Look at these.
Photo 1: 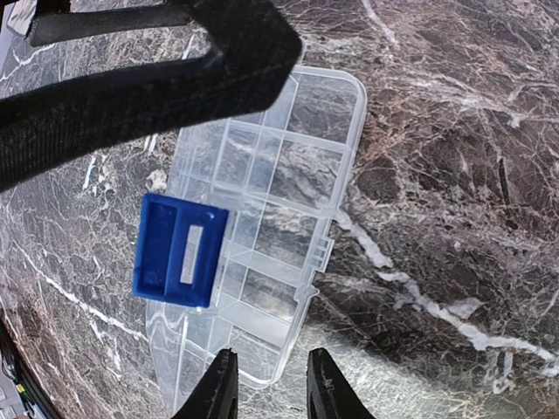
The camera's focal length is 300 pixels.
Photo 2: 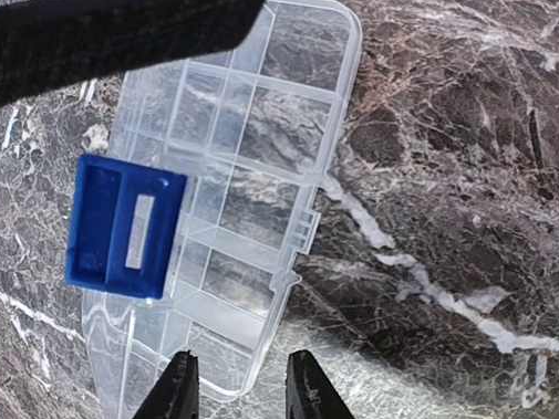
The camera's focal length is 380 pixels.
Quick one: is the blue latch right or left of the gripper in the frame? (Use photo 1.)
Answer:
left
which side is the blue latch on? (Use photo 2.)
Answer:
left
